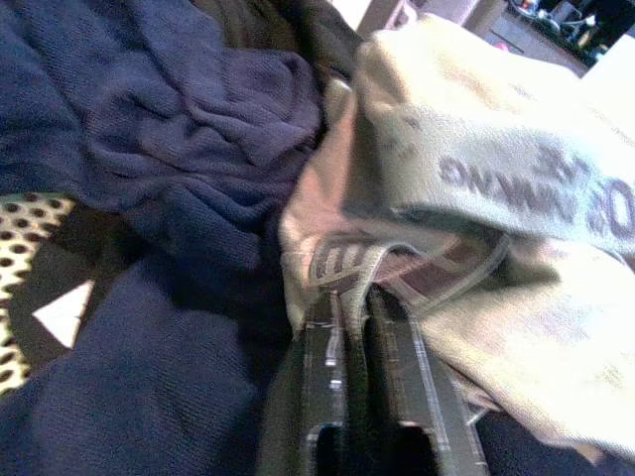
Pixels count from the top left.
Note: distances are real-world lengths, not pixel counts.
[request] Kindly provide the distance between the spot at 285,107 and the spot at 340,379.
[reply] 120 mm
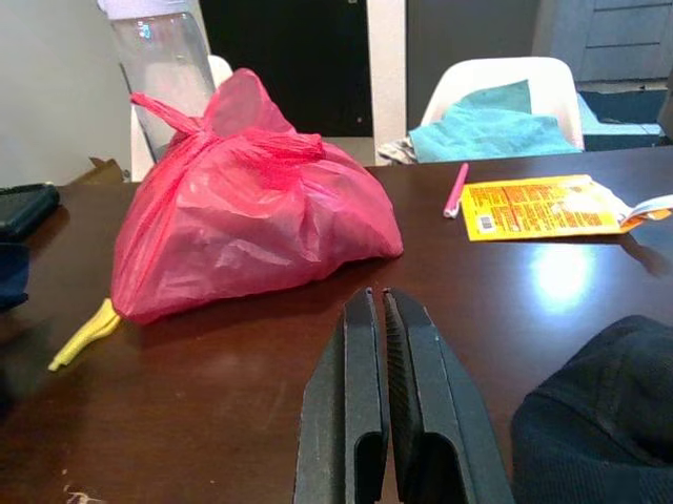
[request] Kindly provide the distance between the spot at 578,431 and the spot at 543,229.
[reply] 203 mm
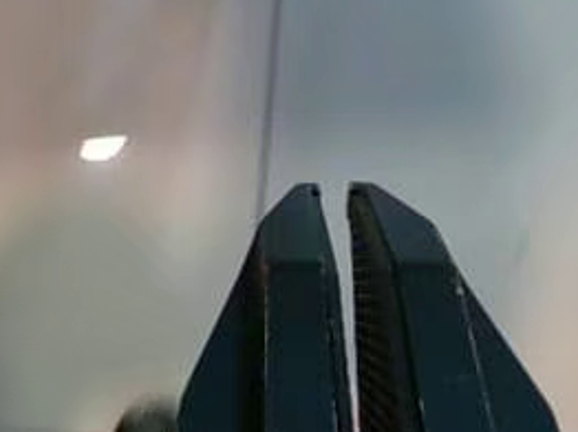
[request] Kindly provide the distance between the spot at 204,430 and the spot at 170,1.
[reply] 746 mm
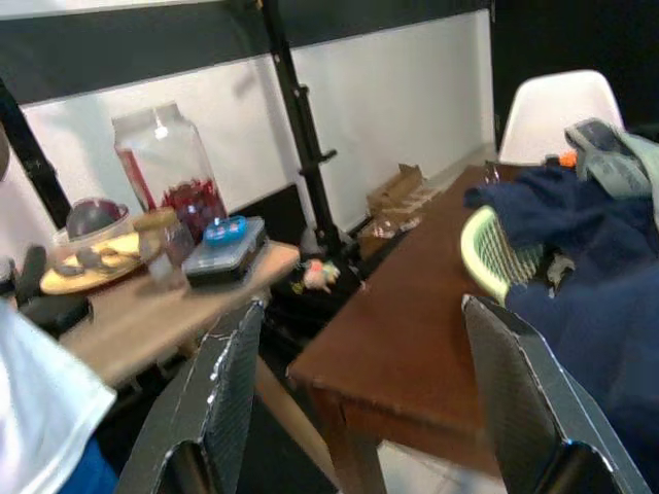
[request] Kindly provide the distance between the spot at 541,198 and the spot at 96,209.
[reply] 845 mm
